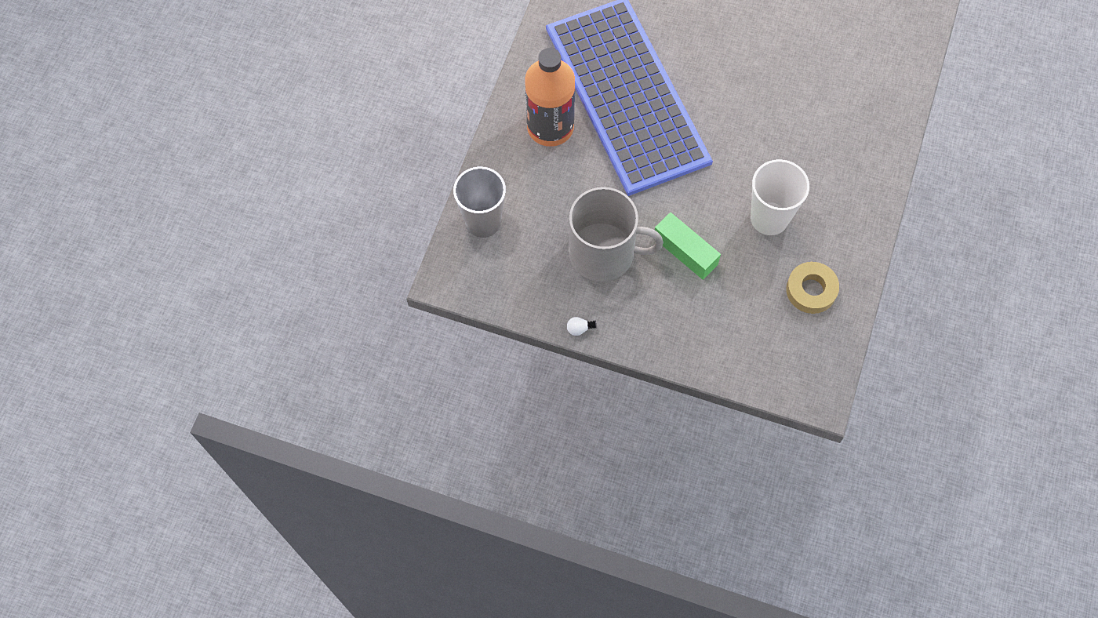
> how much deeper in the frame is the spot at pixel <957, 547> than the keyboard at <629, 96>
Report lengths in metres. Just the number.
0.38
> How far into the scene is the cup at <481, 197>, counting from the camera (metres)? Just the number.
1.81
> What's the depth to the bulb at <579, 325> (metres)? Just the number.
1.74
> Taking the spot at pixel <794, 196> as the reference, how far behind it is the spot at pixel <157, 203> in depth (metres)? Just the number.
0.74
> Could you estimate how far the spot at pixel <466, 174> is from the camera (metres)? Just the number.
1.75
